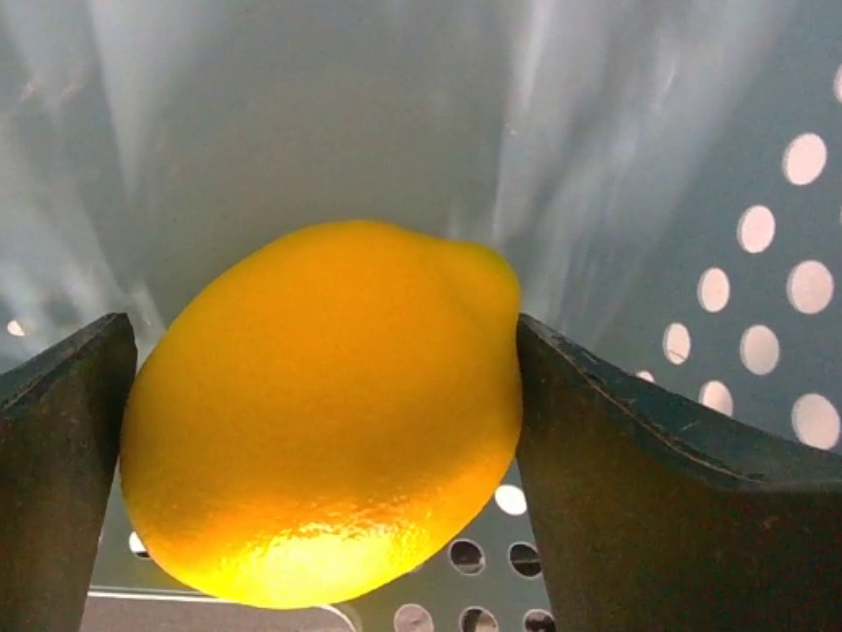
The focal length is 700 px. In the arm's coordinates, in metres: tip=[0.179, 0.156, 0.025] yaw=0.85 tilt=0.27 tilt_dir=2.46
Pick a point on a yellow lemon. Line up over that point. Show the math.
Yellow lemon: at (324, 422)
Going straight down, the gripper lands at: (315, 326)
Error right in the image: about 0.002 m
Error up in the image: about 0.007 m (measured in the arm's xy plane; from this camera angle, the point appears below the landing spot)
Image right, in the arm's axes = (cos(yaw), sin(yaw)) = (cos(0.85), sin(0.85)) = (0.660, 0.751)
Image up, in the arm's axes = (-sin(yaw), cos(yaw)) = (-0.751, 0.660)
Move = error right * image right + error up * image up = 0.002 * (0.660, 0.751) + 0.007 * (-0.751, 0.660) = (-0.004, 0.006) m
Goal = tip + move = (0.179, 0.156) + (-0.004, 0.006) = (0.175, 0.162) m
Distance to move = sqrt((-0.004)^2 + 0.006^2) = 0.007 m
Already lined up (within 0.02 m)? 0.007 < 0.02, so yes
